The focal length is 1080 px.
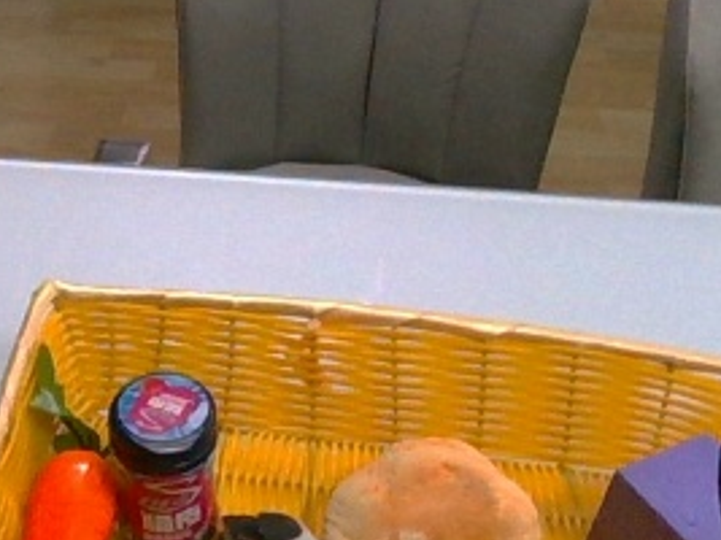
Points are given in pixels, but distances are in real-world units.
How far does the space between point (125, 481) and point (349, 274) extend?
305mm

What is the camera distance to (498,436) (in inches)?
22.87

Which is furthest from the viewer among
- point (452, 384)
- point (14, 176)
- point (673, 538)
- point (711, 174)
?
point (711, 174)

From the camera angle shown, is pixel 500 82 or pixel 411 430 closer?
pixel 411 430

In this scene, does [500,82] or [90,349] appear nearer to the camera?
[90,349]

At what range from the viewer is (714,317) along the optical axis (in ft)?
2.427

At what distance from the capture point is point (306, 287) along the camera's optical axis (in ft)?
2.369

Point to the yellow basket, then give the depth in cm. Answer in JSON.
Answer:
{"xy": [395, 352], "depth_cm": 56.8}

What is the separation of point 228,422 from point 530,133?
0.598 meters

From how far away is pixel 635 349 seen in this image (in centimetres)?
57.7

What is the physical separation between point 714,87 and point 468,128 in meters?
0.224

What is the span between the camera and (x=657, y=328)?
0.723 m

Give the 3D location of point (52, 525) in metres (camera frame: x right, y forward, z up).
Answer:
(-0.134, 0.462, -0.112)

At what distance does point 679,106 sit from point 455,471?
2.090 ft

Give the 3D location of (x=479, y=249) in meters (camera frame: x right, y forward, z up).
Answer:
(0.081, 0.786, 0.015)

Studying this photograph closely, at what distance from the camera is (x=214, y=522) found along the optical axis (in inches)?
19.79

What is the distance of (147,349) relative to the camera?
0.556 meters

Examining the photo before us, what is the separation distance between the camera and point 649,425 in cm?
58.5
